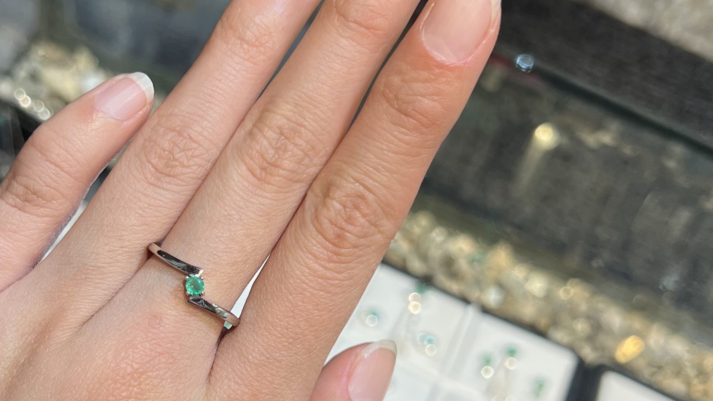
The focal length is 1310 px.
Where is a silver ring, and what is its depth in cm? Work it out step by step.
Location: (194, 286)
Edge pixels: (153, 243), (234, 326)
Apparent span = sqrt((234 - 153)^2 + (326 - 243)^2) = 116 px
Real span ≈ 1.9 cm
Depth = focal length * real span / apparent span = 1310 * 1.9 / 116 = 21.5 cm
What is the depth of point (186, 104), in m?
0.220
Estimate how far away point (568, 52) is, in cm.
28.4
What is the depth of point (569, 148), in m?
0.272
